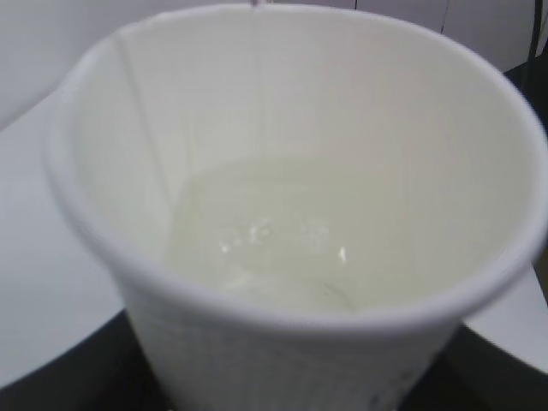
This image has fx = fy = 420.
1. What's the z-distance of pixel (443, 26) from the camera?
Options: 3091 mm | 875 mm | 1645 mm
875 mm
2. what is distance of pixel (1, 104) to the camera
Options: 1120 mm | 547 mm | 2296 mm
547 mm
3. Estimate the camera's range to pixel (71, 263).
Options: 614 mm | 1033 mm | 1739 mm | 365 mm
365 mm
4. In terms of depth, which comes first from the camera: pixel (39, 87) or pixel (495, 40)?
Options: pixel (495, 40) | pixel (39, 87)
pixel (39, 87)
5. What's the range from the camera to pixel (35, 322)?
Options: 155 mm | 318 mm
318 mm
6. Range to pixel (19, 61)?
Options: 326 mm | 562 mm | 969 mm
562 mm
7. Distance, pixel (39, 87) to pixel (35, 322)?
Options: 240 mm | 407 mm
407 mm
8. What's the length of the vector from pixel (71, 263) to pixel (19, 61)?
Options: 750 mm | 347 mm
347 mm
